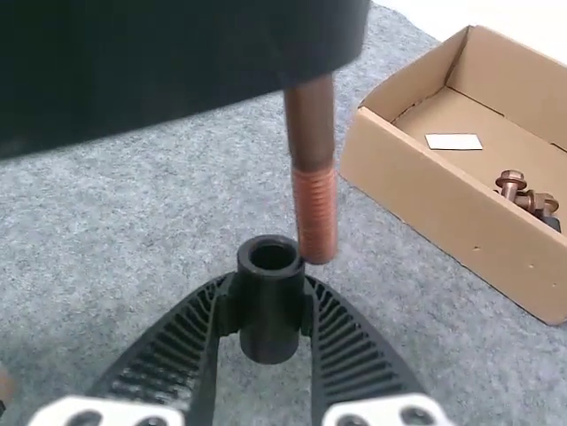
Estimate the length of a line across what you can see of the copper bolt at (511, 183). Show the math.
Physical span ~ 1.7 cm
Endpoints: (501, 174), (518, 190)
Apparent span = sqrt((518 - 501)**2 + (190 - 174)**2) = 23 px
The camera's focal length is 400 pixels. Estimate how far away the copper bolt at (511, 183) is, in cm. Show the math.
Distance from the camera = focal length * physical span / apparent span = 400 * 1.7 / 23 = 29.6 cm
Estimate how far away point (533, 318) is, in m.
0.274
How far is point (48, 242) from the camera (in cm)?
26.2
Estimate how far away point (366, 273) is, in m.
0.277
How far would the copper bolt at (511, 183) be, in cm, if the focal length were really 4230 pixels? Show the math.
Distance from the camera = focal length * physical span / apparent span = 4230 * 1.7 / 23 = 312.7 cm
